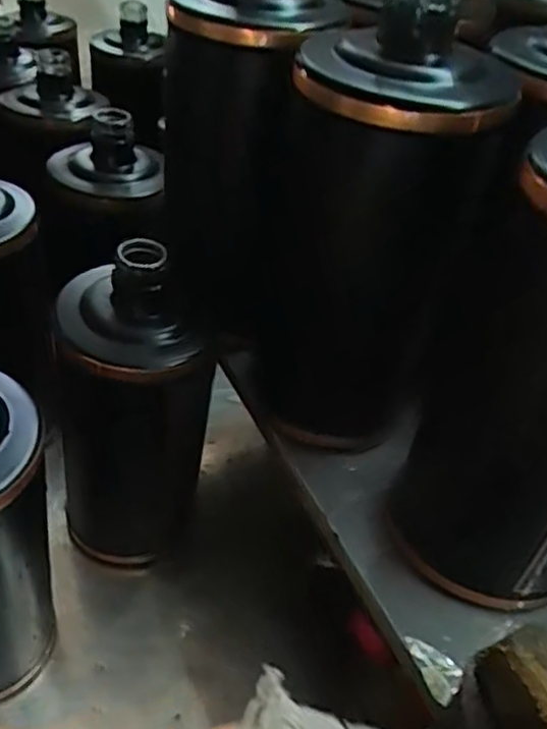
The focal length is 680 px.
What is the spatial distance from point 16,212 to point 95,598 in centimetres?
23.3

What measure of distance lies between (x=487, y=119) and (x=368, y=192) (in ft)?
0.169

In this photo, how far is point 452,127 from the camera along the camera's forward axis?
0.778 feet

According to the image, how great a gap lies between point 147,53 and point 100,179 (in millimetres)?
240

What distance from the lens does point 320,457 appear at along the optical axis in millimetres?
338

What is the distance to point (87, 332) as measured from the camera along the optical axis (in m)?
0.319

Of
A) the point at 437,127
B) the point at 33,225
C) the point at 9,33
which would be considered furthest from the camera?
the point at 9,33

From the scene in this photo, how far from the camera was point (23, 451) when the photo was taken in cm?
26.3

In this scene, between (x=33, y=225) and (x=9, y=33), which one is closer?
(x=33, y=225)

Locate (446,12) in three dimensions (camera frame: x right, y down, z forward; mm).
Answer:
(58, -118, 237)

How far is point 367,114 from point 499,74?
5.0 cm

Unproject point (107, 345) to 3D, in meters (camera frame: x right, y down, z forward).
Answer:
(-0.077, -0.009, 0.316)

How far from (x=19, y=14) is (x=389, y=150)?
49.1 centimetres

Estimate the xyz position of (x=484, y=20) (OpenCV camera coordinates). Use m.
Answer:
(0.098, -0.160, 0.330)

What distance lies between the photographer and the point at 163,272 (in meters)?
0.317

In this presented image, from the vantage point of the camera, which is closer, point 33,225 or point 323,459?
point 323,459

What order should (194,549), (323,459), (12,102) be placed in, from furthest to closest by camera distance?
(12,102), (194,549), (323,459)

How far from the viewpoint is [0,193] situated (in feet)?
1.274

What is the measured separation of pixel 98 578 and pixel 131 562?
23 millimetres

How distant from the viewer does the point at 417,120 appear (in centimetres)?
24.1

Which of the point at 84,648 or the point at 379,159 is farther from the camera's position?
the point at 84,648

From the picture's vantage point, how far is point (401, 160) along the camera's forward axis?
25.4 centimetres

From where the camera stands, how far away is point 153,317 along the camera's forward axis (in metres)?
0.324
